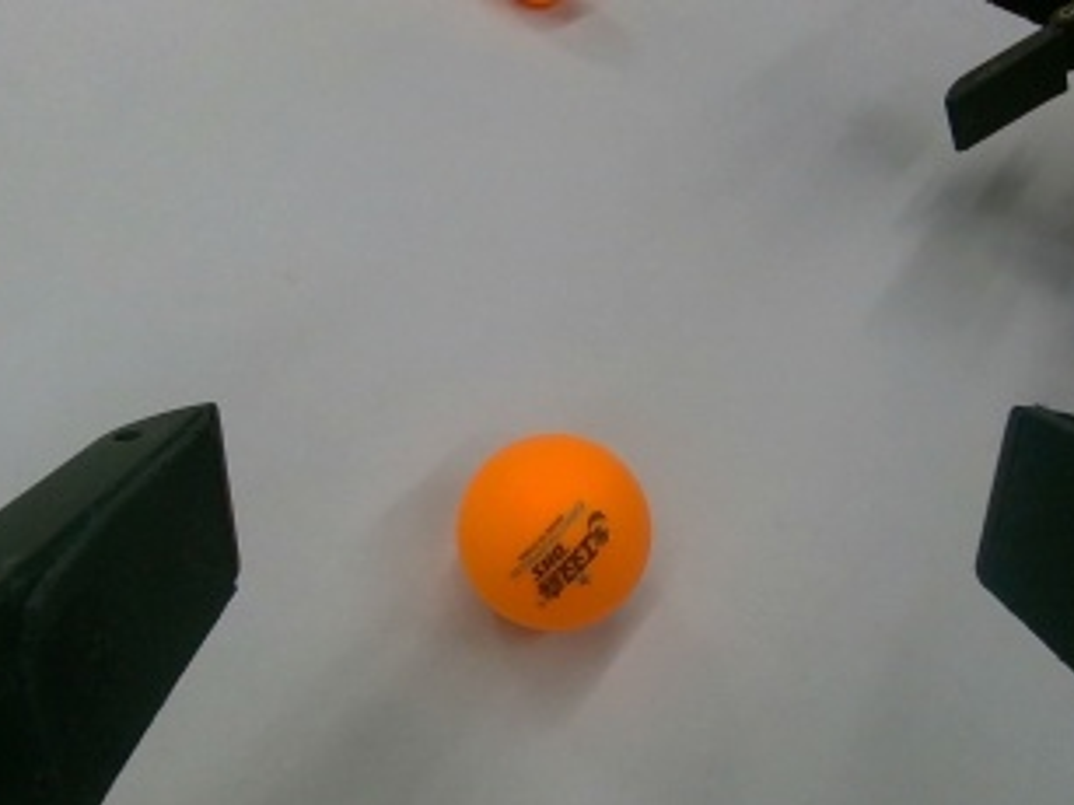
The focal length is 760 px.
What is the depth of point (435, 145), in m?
0.256
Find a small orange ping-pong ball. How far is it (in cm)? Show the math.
Location: (554, 512)
Opposite edges: (554, 435), (554, 628)
Apparent size = 628 − 435 = 193 px
Physical size ≈ 3.7 cm
Depth = focal length × physical size ÷ apparent size = 760 × 3.7 ÷ 193 = 14.6 cm
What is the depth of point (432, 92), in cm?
27.3
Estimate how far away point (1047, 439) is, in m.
0.083
